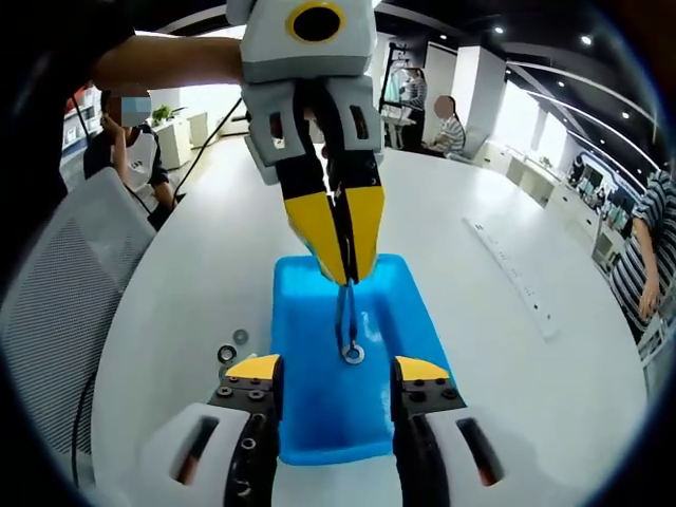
Question: which one closer to camera, the point at <511, 164> or the point at <317, 246>? Reply in plain English.
Answer: The point at <317, 246> is closer to the camera.

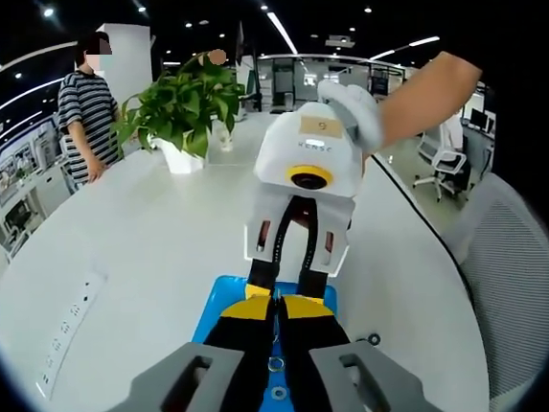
Question: which one closer to camera, the point at <152, 73> or the point at <249, 92>? Reply in plain English.
Answer: The point at <249, 92> is closer to the camera.

